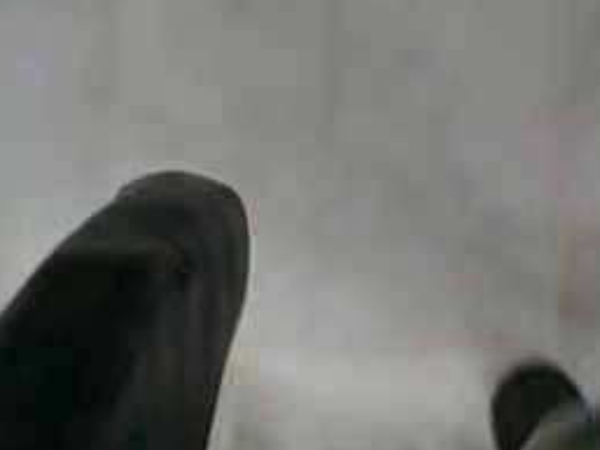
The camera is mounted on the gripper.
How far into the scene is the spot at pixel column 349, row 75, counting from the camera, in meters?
Approximately 0.641 meters
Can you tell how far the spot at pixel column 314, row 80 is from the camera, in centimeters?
Approximately 64.6 centimeters
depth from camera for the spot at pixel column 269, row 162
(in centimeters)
Approximately 65.8 centimeters
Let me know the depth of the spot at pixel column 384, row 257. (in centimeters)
Approximately 65.1 centimeters
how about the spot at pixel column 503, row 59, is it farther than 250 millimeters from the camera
Yes
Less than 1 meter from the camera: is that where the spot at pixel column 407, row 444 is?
Yes
